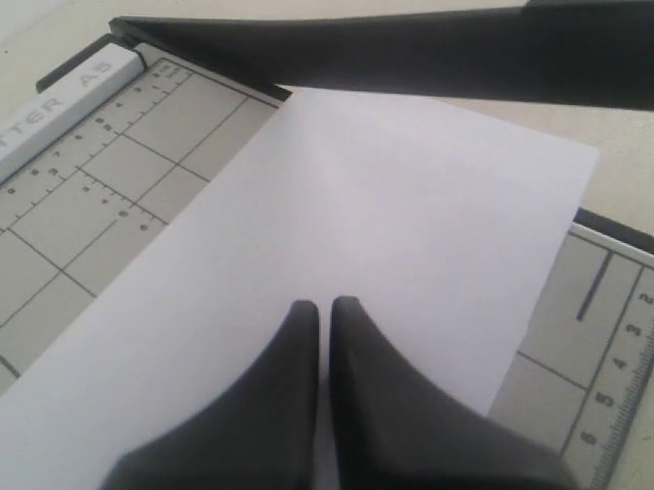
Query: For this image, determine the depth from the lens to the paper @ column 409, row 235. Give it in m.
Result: Around 0.153 m.
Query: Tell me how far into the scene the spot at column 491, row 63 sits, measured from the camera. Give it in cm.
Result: Around 12.7 cm.
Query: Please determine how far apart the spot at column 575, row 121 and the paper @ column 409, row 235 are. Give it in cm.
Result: Around 11.7 cm.
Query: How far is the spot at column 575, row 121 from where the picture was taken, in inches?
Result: Around 8.7 in.
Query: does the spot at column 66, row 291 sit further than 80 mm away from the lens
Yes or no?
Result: Yes.
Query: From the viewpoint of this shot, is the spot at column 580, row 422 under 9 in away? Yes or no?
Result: Yes.
